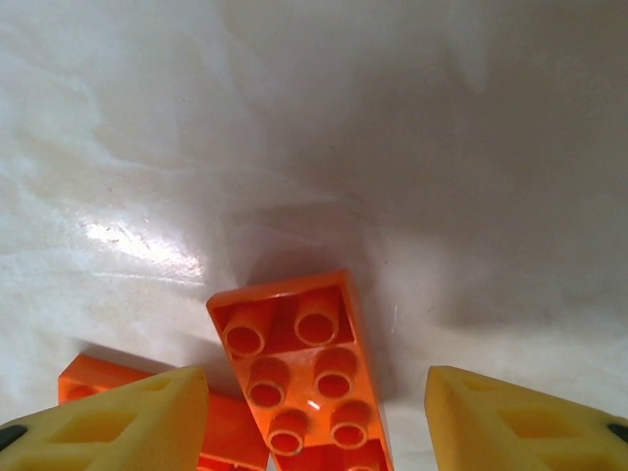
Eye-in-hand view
### The orange lego at pixel (293, 343): does the gripper go up or down in its camera picture to point straight at it?
Nudge it up.

